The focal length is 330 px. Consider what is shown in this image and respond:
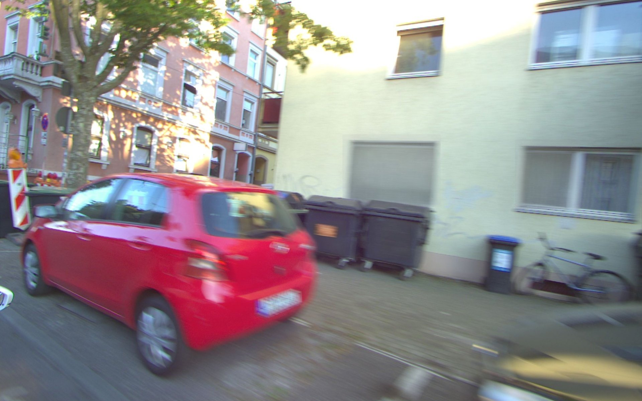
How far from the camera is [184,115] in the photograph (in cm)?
1967

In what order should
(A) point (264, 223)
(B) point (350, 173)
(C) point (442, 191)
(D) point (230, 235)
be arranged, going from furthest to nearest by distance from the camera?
(B) point (350, 173), (C) point (442, 191), (A) point (264, 223), (D) point (230, 235)

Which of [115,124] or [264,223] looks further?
[115,124]

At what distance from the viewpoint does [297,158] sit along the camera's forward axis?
9.09m

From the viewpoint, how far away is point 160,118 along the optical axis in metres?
18.3

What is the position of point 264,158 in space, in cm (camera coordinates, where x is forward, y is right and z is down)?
(2645, -461, -397)

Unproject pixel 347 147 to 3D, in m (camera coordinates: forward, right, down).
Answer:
(8.40, 0.65, -1.52)

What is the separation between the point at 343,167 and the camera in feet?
27.7

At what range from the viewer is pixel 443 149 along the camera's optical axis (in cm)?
734

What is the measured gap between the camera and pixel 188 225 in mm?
2548

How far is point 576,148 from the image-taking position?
634 centimetres

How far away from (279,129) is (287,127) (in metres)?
1.26

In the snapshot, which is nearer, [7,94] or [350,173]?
[350,173]

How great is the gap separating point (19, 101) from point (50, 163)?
394cm

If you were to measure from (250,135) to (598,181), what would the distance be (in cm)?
2178

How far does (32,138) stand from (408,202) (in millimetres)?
16844

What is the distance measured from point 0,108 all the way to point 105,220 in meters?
20.0

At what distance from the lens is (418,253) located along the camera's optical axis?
6473mm

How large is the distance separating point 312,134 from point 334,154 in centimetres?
87

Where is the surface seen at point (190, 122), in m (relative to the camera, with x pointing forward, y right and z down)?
(20.12, -8.05, -5.11)

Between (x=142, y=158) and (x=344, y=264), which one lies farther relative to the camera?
(x=142, y=158)

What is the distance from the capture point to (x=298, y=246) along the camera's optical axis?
10.4 ft

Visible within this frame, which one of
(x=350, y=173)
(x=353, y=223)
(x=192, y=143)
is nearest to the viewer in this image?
(x=353, y=223)
